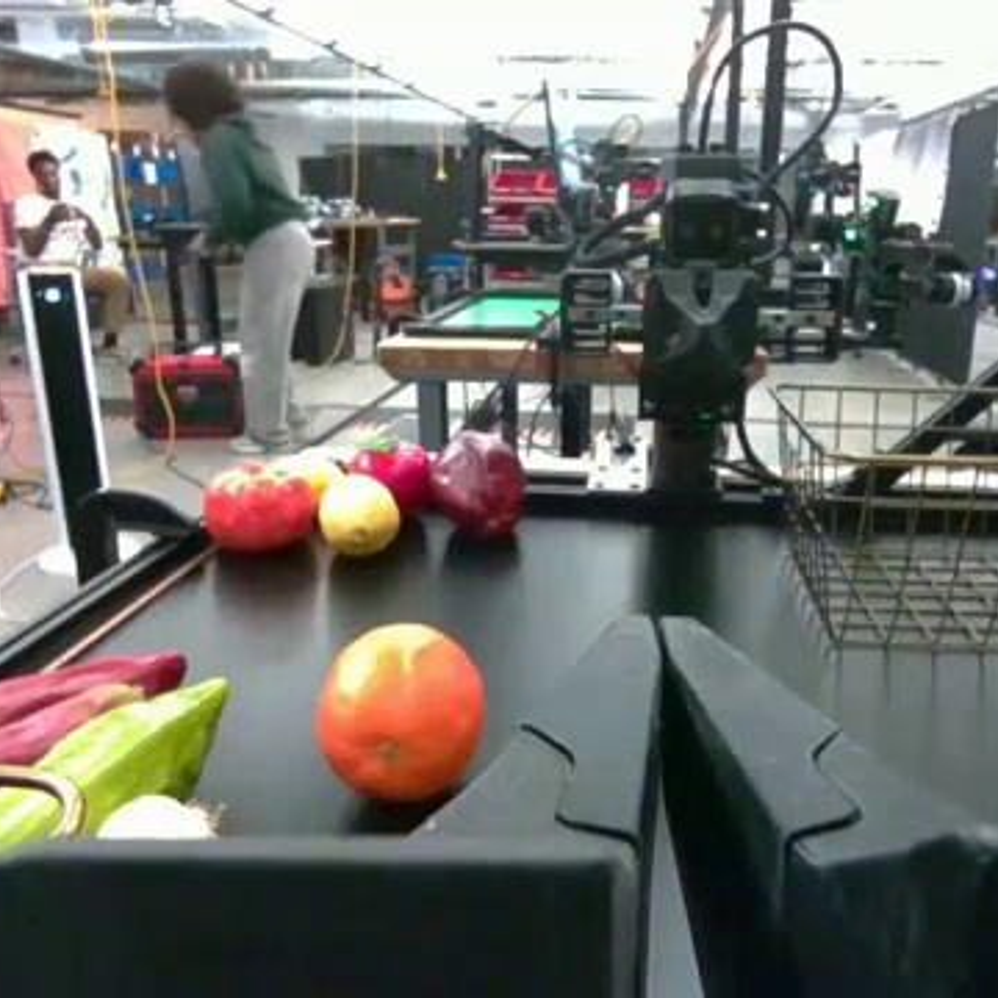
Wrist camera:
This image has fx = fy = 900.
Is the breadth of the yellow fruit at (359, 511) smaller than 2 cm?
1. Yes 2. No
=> 2
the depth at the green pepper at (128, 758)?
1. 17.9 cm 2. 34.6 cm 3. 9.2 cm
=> 2
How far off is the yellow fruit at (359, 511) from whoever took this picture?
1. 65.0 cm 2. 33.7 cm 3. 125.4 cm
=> 1
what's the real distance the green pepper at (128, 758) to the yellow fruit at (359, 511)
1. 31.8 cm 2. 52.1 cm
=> 1
